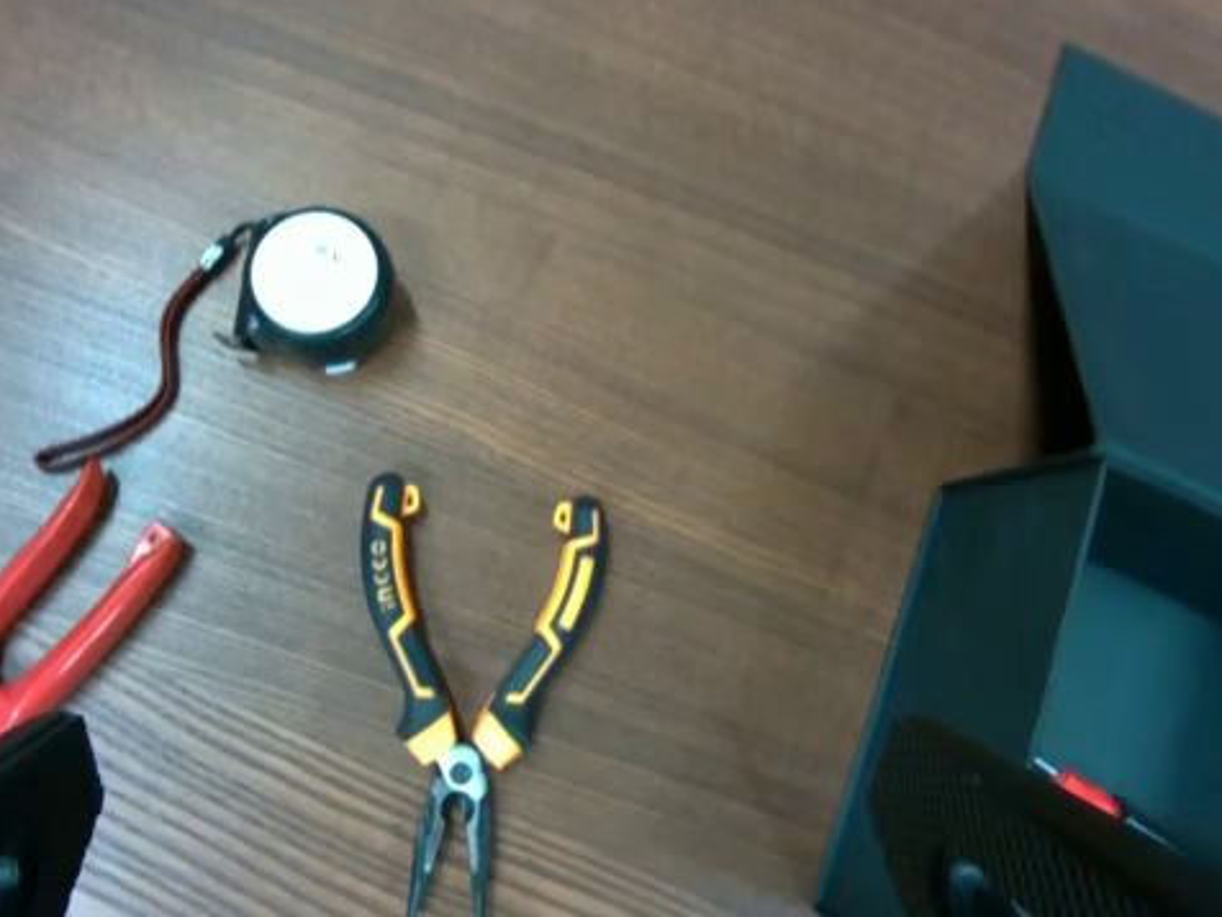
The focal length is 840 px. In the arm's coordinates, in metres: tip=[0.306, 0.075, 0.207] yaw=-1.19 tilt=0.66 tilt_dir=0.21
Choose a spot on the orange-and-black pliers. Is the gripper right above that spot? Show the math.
Orange-and-black pliers: pixel (430, 725)
Where the gripper would land: (413, 660)
Error right in the picture ≈ 0.006 m
Error up in the picture ≈ -0.023 m
Picture right, in the arm's axes = (cos(yaw), sin(yaw)) = (cos(-1.19), sin(-1.19)) = (0.372, -0.928)
Picture up, in the arm's axes = (-sin(yaw), cos(yaw)) = (0.928, 0.372)
Move = error right × picture right + error up × picture up = 0.006 × (0.372, -0.928) + (-0.023) × (0.928, 0.372) = (-0.019, -0.014) m
New position = tip + move = (0.306, 0.075) + (-0.019, -0.014) = (0.287, 0.061) m
Distance to move = √((-0.019)² + (-0.014)²) = 0.024 m
Lined up (within 0.02 m)? 0.024 ≥ 0.02, so no
